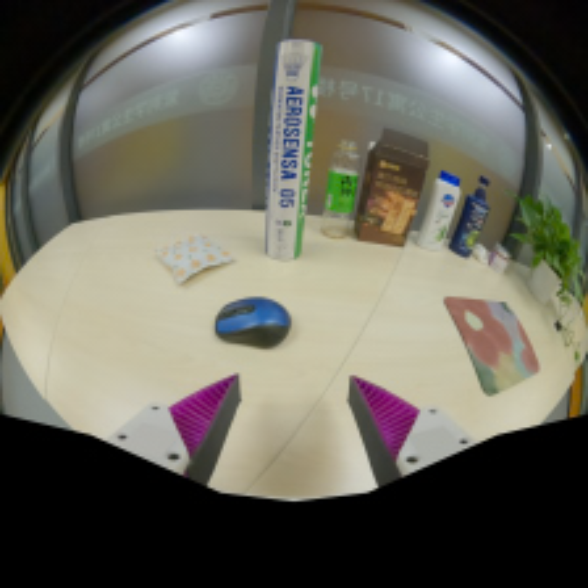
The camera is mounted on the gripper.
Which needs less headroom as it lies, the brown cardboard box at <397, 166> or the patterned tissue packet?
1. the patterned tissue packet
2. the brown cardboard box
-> 1
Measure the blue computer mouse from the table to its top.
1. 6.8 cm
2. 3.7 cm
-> 2
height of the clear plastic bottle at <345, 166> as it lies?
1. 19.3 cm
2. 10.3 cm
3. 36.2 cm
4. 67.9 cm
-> 1
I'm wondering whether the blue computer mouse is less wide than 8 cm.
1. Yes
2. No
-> 1
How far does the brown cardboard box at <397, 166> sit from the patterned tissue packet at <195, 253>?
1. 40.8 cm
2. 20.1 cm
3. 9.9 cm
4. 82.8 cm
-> 1
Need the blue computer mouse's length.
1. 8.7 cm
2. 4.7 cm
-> 1
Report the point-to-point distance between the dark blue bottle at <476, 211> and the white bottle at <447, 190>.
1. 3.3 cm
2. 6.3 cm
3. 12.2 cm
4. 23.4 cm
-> 3
